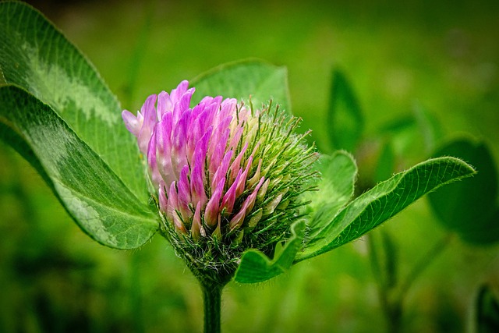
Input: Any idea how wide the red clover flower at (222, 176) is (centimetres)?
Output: 2.5 centimetres.
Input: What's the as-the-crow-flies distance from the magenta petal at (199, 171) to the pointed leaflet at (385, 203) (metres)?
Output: 0.024 metres.
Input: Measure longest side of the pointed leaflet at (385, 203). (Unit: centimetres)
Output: 2.4 centimetres.
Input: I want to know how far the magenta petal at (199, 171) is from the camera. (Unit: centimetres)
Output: 9.9 centimetres.
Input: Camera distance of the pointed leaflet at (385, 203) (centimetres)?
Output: 9.7 centimetres.
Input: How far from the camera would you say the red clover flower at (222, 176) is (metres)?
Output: 0.100 metres.
